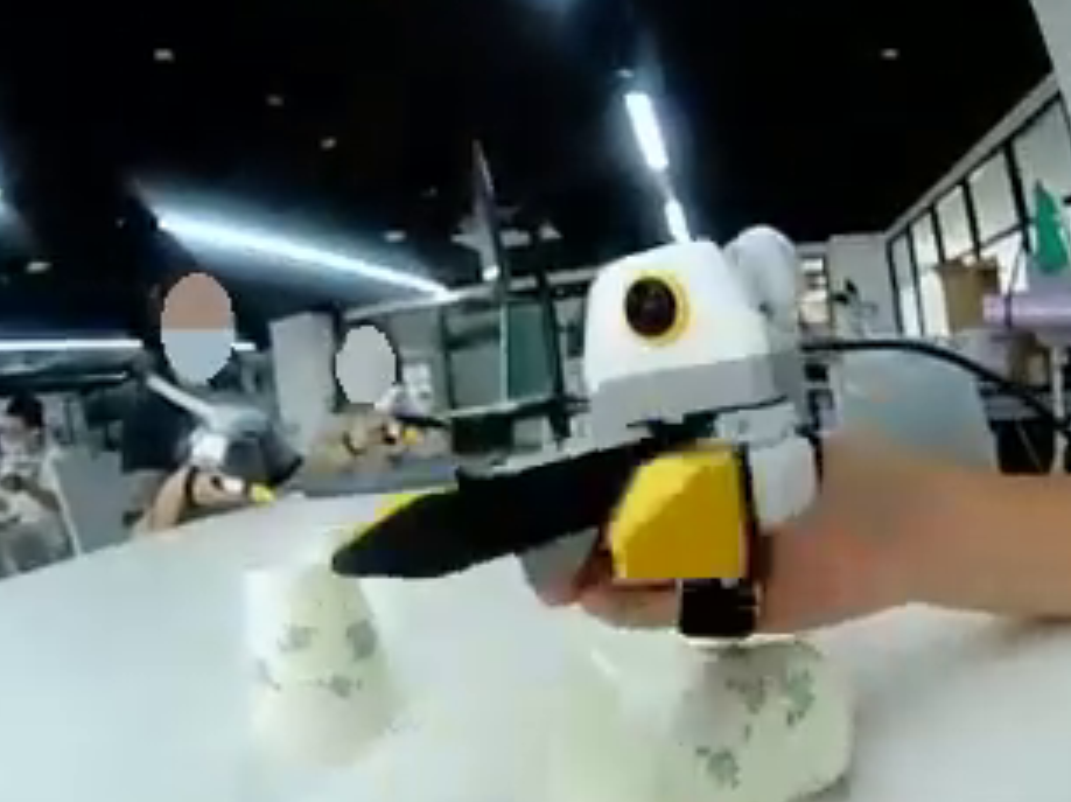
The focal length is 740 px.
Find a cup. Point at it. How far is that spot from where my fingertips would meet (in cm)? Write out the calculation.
Where the fingertips would meet: pixel (492, 787), depth ~ 12.4 cm
Cup: pixel (323, 691), depth ~ 31.1 cm
Forward = object depth - fingertip depth = 31.1 - 12.4 = 18.7 cm
Right of the fingertips ~ -7.7 cm
Down from the fingertips ~ 3.3 cm
Total distance = sqrt(forward**2 + right**2 + down**2) = sqrt(18.7**2 + (-7.7)**2 + 3.3**2) = 20.5 cm
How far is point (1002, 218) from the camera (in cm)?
401.7
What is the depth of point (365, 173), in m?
4.192
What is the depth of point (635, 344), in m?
0.273
